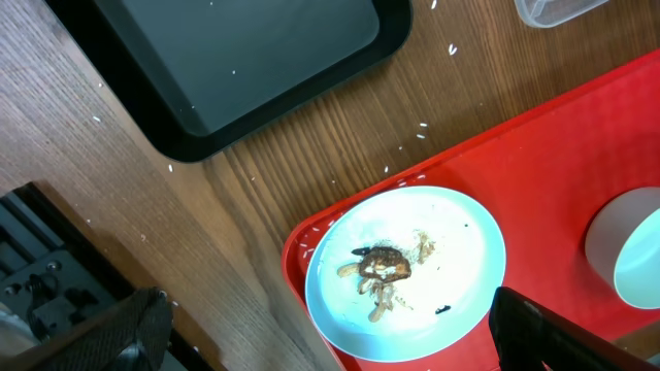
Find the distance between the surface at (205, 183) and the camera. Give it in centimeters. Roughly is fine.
roughly 27 centimetres
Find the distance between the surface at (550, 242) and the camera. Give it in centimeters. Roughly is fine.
roughly 33 centimetres
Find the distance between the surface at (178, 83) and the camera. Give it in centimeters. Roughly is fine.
roughly 24 centimetres
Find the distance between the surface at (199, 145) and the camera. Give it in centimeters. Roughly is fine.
roughly 24 centimetres
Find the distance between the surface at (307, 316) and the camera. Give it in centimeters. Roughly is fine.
roughly 33 centimetres
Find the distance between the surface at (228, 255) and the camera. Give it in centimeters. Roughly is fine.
roughly 29 centimetres
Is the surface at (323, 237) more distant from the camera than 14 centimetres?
yep
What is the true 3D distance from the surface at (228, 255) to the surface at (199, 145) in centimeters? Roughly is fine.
roughly 10 centimetres
